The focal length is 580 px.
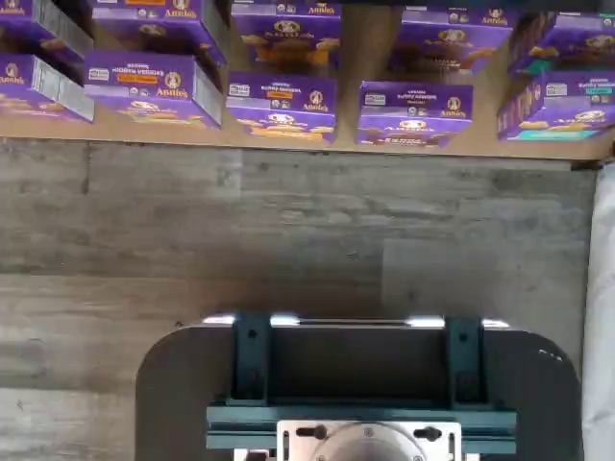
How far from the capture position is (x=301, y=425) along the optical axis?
1.935 ft

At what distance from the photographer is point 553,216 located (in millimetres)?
986

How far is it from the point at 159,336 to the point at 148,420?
13.96 inches

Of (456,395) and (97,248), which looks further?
(97,248)

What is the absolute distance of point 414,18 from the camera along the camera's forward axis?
72.7 centimetres

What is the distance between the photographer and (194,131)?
93.0 centimetres

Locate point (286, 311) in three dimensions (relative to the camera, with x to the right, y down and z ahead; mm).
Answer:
(-50, 122, 998)

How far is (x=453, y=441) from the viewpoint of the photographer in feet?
1.923

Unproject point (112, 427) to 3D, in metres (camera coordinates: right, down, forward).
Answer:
(-0.349, 0.322, 1.005)

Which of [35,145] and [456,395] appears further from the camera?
[35,145]

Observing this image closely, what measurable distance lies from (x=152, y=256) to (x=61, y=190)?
0.196 meters

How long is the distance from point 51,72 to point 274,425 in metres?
0.552

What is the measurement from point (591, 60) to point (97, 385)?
0.942m

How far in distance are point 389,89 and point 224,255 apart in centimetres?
43.1

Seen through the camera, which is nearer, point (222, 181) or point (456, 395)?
point (456, 395)

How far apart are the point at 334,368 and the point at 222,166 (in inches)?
18.67

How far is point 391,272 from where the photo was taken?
99.4 centimetres

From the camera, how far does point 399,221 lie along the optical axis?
994 mm

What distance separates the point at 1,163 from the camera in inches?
39.92

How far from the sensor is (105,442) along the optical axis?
1.005 m

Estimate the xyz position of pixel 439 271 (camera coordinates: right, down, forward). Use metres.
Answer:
(0.212, 0.052, 0.991)
